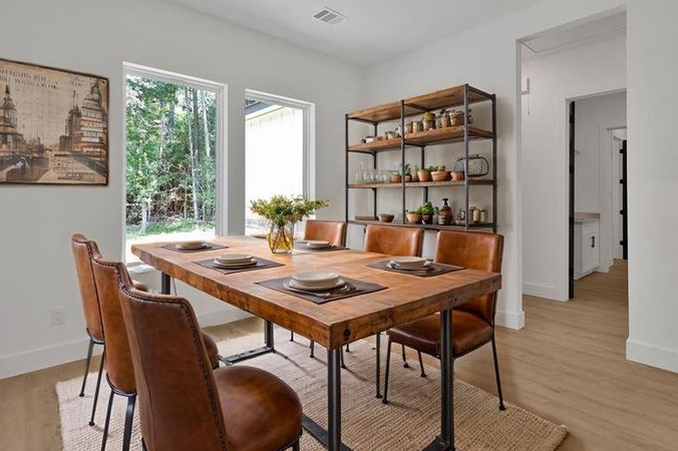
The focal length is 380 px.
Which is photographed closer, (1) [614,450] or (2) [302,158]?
(1) [614,450]

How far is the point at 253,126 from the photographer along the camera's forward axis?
13.4 feet

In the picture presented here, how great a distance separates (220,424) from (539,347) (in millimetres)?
2667

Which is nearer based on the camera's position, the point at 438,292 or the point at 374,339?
the point at 438,292

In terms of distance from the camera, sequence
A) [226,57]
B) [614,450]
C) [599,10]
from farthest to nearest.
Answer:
[226,57] → [599,10] → [614,450]

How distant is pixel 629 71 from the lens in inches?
102

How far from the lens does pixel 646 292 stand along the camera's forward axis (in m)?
2.59

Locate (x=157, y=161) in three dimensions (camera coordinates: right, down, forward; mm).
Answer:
(-1567, -574, 3519)

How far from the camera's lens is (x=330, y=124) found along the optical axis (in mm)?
4601

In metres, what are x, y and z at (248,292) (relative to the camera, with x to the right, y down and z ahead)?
(-0.32, 0.24, 1.46)

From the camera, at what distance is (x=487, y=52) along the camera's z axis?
137 inches

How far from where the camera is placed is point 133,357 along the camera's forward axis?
1126 millimetres

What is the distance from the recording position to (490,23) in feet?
11.2

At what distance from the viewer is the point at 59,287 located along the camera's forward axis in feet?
9.88

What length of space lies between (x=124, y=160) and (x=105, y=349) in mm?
2028

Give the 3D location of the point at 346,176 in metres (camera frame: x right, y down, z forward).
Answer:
(0.11, -0.59, 4.57)

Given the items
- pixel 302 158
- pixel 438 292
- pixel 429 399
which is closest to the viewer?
pixel 438 292

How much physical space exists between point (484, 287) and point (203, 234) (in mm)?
2918

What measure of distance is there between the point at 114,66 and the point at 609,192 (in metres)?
6.95

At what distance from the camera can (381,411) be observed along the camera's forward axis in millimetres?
2160

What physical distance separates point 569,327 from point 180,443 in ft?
11.0

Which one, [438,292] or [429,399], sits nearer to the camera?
[438,292]

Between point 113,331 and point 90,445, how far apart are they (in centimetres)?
82
